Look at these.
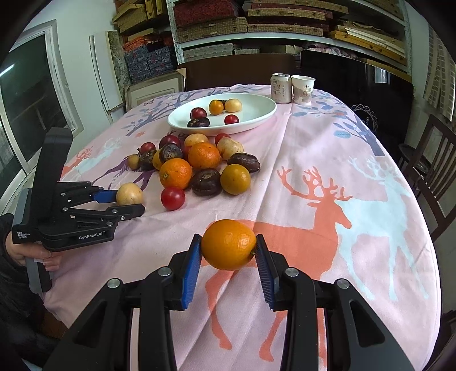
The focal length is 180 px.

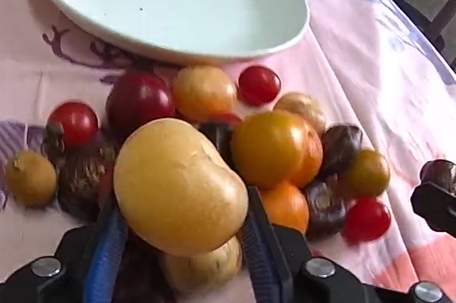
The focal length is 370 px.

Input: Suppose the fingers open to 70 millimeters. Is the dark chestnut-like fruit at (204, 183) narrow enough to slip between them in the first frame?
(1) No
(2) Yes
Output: (2)
